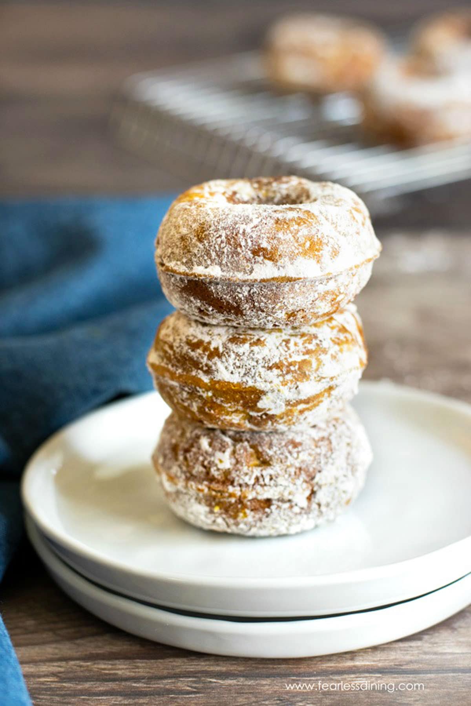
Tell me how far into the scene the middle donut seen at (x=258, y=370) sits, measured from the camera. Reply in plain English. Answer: About 446 millimetres from the camera.
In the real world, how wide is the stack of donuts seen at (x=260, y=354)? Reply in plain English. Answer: Around 69 millimetres, I'd say.
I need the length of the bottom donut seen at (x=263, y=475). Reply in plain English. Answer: Best guess, 67 millimetres.
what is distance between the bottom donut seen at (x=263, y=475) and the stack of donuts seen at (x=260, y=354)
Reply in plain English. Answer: roughly 41 millimetres
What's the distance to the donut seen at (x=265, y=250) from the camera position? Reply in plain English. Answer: 429 millimetres.
